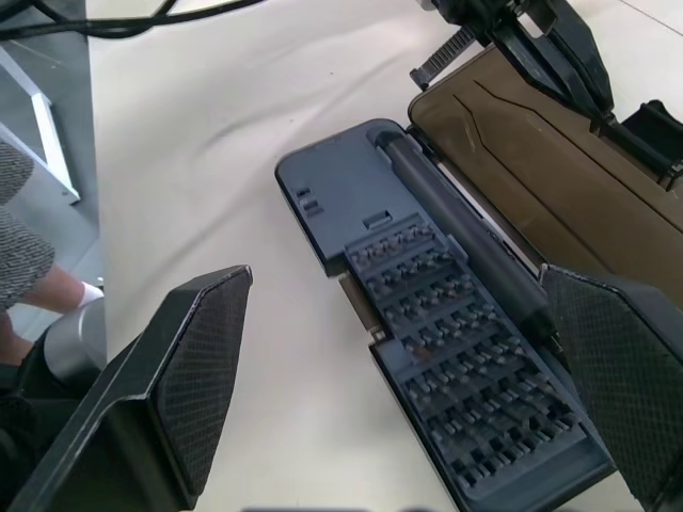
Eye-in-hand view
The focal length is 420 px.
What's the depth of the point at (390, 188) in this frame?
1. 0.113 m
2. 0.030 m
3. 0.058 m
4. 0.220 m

4

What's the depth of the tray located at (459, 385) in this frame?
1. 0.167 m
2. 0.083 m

1

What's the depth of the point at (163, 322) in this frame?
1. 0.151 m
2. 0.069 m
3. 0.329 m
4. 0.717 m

2

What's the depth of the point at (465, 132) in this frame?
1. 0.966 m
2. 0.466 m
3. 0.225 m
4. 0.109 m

3

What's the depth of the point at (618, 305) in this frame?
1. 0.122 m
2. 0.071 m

2

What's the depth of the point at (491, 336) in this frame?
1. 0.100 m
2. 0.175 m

2

